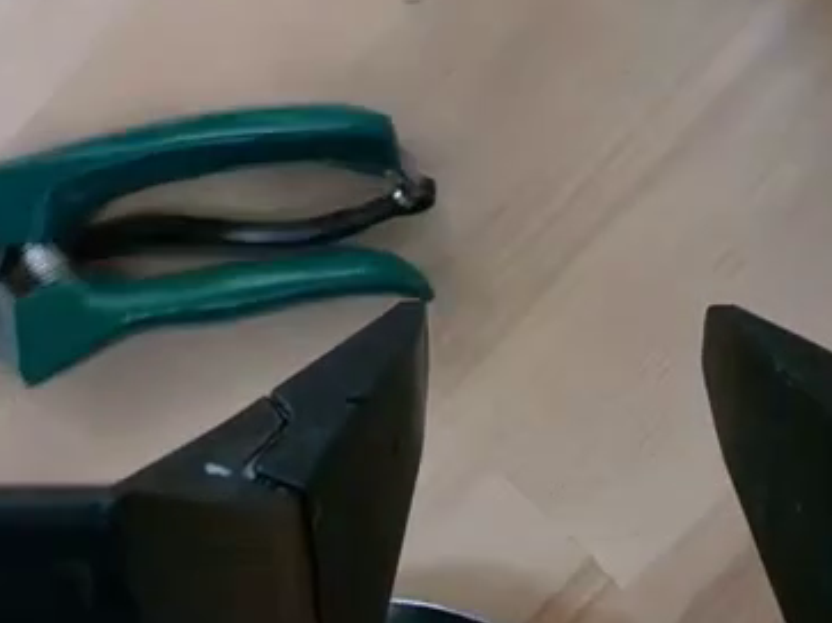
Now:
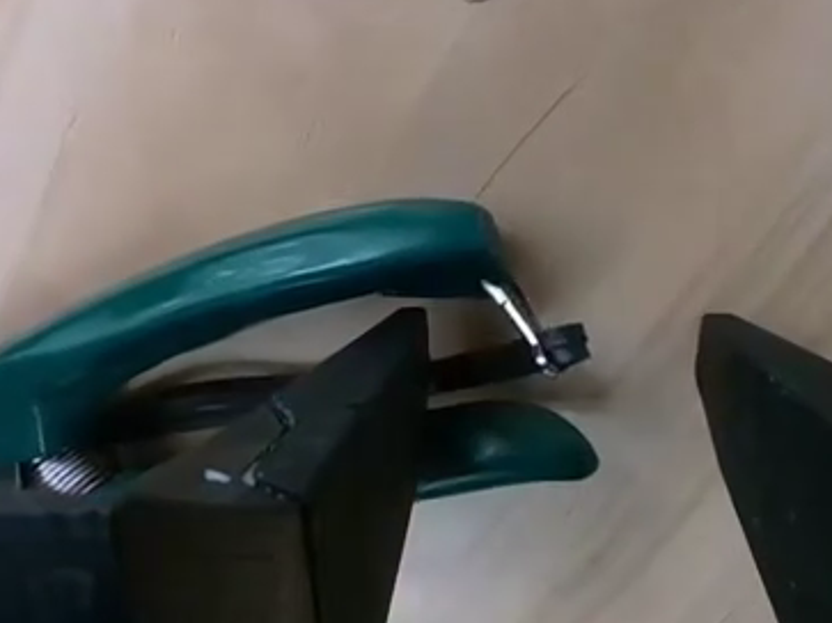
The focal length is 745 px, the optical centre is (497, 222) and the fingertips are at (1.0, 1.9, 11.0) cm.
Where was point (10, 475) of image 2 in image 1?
out of view
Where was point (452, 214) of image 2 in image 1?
[372, 110]
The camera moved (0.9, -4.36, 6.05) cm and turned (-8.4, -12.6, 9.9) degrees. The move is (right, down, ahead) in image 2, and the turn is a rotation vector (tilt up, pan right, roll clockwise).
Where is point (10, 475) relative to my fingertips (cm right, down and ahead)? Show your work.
In image 1: out of view, so can't triangulate
Estimated depth ≈ 10.7 cm
Right of the camera = (x − centre x) × depth / focal length = (10 − 497) × 10.7 / 745 = -7.0 cm
Down from the camera = (y − centre y) × depth / focal length = (475 − 222) × 10.7 / 745 = 3.6 cm
From the fingertips = (right, down, depth) − fingertips = (-7.0, 3.6, 10.7) − (1.0, 1.9, 11.0) = (-8.0, 1.7, -0.3) cm
If I closed now, would that point be between the fingertips? no
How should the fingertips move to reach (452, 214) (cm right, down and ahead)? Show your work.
In image 1: (372, 110)
Lens distortion: small
With the camera's turn undone = (372, 110) rotated by (8.4, 12.6, -9.9) degrees = (508, 7)
Shift in y = 7 − 214 = -207 px
Pixels from centre = 7 − 222 = -215 px
Depth = (focal length × move down − pixels from centre × move ahead) / shift = (745 × (-4.36) − (-215) × 6.05) / (-207) = (-3248.2 − (-1300.75)) / (-207) = -1947.45 / (-207) = 9.4 cm
Right of the camera = (x − centre x) × depth / focal length = (452 − 497) × 9.4 / 745 = -0.6 cm
Down from the camera = (y − centre y) × depth / focal length = (214 − 222) × 9.4 / 745 = -0.1 cm
From the fingertips = (right, down, depth) − fingertips = (-0.6, -0.1, 9.4) − (1.0, 1.9, 11.0) = (-1.6, -2.0, -1.6) cm
If I closed now, would that point be between the fingertips? no
